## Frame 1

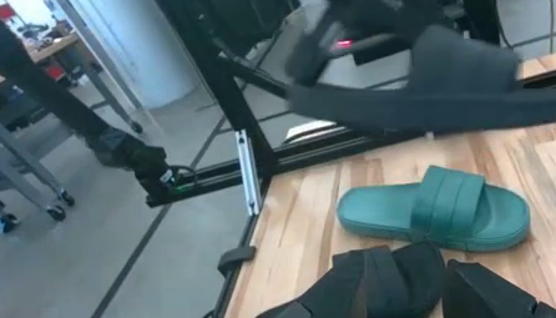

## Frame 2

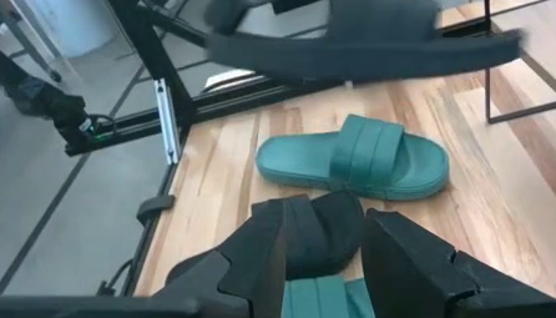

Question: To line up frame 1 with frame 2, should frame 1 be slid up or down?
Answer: up

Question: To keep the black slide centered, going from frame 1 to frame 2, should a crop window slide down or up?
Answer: up

